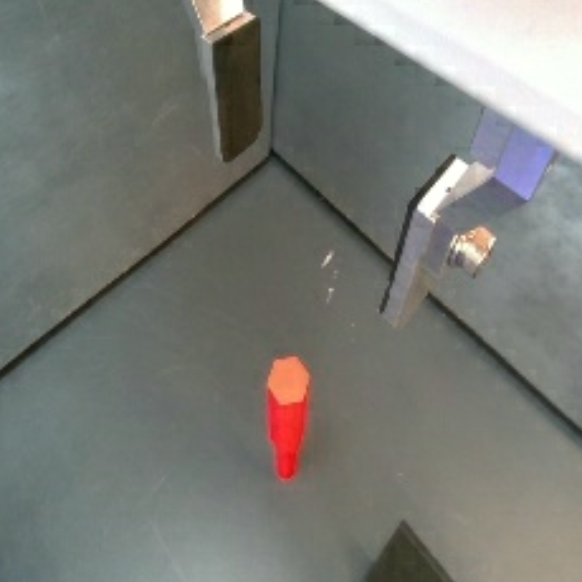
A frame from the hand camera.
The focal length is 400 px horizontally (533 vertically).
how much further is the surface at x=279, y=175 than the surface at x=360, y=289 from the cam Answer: My estimate is 0.070 meters.
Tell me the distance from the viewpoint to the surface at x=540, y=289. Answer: Estimated at 0.313 meters.
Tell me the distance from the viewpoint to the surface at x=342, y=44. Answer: The camera is 0.356 meters from the surface at x=342, y=44.
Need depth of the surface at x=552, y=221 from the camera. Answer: Somewhere near 0.306 meters.
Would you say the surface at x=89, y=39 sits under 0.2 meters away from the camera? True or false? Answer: False
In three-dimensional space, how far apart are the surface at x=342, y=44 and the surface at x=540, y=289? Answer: 0.228 meters
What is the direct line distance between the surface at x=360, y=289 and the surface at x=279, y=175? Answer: About 0.139 meters, straight-line.
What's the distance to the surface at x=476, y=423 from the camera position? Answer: It's about 0.305 meters away.
